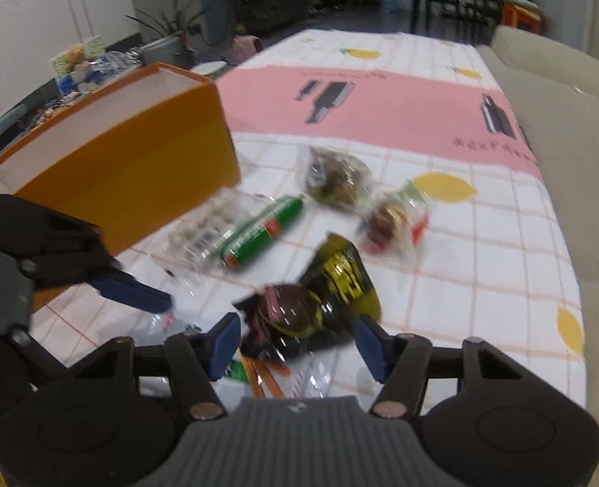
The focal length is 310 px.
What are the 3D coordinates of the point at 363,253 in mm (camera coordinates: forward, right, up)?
(248, 51, -8)

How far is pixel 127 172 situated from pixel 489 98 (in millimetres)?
560

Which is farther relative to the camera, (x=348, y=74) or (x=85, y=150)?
(x=348, y=74)

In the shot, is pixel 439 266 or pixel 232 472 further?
pixel 439 266

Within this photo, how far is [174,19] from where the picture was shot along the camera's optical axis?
66.91 inches

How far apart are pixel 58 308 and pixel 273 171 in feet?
0.897

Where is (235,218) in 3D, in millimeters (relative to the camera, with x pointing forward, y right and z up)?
(272, -56, 22)

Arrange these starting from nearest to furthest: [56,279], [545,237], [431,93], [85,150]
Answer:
1. [56,279]
2. [85,150]
3. [545,237]
4. [431,93]

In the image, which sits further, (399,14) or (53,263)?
(399,14)

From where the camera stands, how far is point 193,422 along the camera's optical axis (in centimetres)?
5.0

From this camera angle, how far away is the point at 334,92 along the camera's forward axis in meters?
0.474

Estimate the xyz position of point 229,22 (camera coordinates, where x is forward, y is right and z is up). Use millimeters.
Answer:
(2474, -684, 2173)

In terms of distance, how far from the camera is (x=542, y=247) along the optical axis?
22.5 cm

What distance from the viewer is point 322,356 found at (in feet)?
0.640

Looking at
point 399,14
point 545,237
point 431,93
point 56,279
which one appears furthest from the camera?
point 399,14

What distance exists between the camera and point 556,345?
16.6cm

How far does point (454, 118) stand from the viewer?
389 mm

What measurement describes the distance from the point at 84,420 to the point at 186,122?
25.5cm

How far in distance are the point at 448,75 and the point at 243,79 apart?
0.421m

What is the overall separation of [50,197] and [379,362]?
0.269 meters

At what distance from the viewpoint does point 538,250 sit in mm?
224

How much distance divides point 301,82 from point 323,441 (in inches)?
22.69

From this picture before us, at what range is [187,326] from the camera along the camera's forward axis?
0.219m
